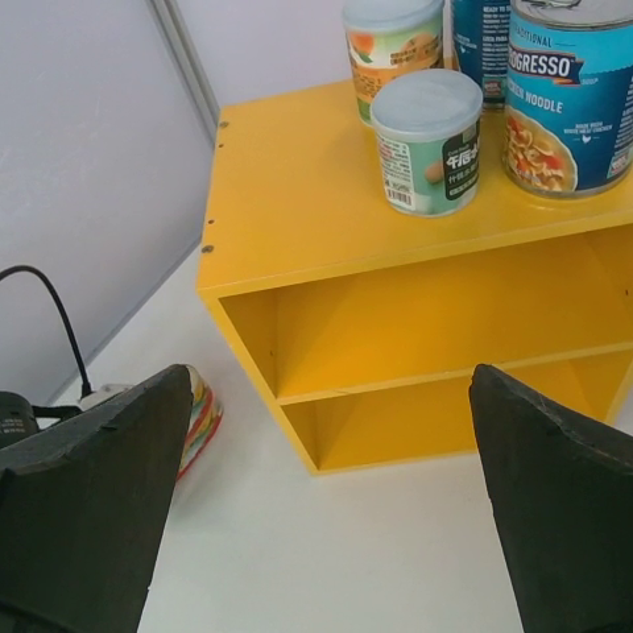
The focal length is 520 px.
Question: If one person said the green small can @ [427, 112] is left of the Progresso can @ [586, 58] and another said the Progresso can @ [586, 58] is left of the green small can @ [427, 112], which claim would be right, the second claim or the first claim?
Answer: the first claim

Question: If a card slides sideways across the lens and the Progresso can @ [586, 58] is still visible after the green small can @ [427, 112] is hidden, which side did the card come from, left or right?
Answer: left

